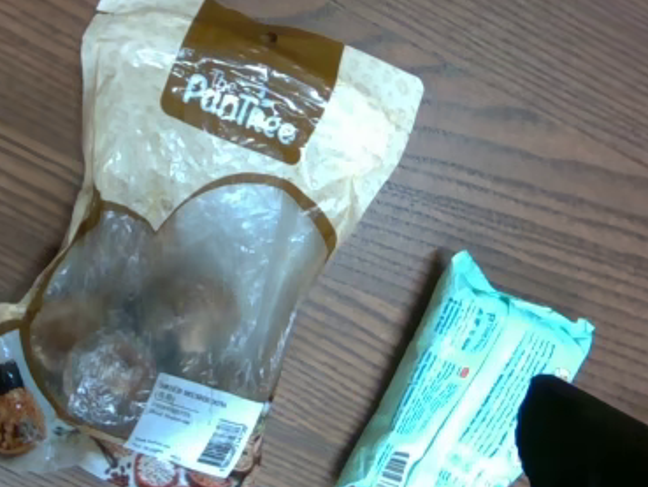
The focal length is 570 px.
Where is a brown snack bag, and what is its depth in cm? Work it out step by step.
Position in the image: (250, 118)
Endpoints: (106, 478), (267, 26)
Size in pixels = sqrt((267 - 106)^2 + (478 - 26)^2) = 480 px
True size ≈ 20.9 cm
Depth = focal length * true size / size in pixels = 570 * 20.9 / 480 = 24.8 cm
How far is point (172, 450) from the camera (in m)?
0.237
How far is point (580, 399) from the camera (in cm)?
8.1
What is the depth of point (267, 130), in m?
0.254
